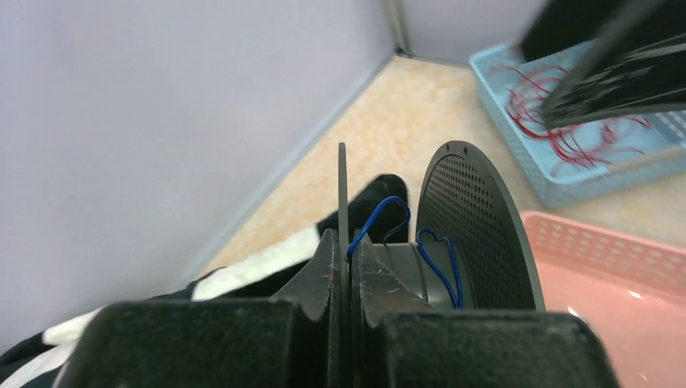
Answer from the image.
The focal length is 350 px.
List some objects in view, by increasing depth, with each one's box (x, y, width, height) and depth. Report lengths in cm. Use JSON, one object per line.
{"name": "pink plastic bin", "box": [522, 212, 164, 176], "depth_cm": 40.2}
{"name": "light blue plastic basket", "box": [470, 42, 216, 166], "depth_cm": 48.3}

